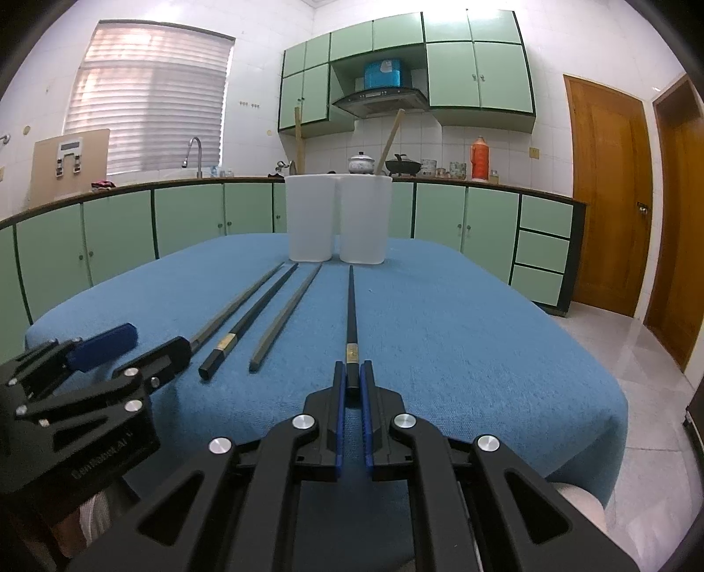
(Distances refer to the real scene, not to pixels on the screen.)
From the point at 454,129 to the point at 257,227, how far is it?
185.3 cm

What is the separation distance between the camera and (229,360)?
0.143 metres

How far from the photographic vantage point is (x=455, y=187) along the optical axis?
160.0 cm

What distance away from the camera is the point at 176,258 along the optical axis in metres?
0.414

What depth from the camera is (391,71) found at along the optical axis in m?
1.703

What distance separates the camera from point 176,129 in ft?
4.773

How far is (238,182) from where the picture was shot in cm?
157.6

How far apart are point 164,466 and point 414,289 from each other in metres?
0.253

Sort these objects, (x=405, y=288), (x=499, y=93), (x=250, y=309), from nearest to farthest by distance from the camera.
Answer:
1. (x=250, y=309)
2. (x=405, y=288)
3. (x=499, y=93)

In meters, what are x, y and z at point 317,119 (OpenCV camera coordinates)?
(-0.324, -1.667, 2.067)

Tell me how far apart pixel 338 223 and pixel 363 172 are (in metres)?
2.040

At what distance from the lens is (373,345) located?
0.545 feet

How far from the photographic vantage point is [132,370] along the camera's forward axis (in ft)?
0.276

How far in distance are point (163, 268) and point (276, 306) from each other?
0.277 m

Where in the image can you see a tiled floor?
[634, 344]

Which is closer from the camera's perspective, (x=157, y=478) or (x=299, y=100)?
(x=157, y=478)

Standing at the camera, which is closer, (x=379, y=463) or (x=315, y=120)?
(x=379, y=463)

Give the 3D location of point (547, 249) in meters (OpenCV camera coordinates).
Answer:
(1.251, -0.330, 1.388)
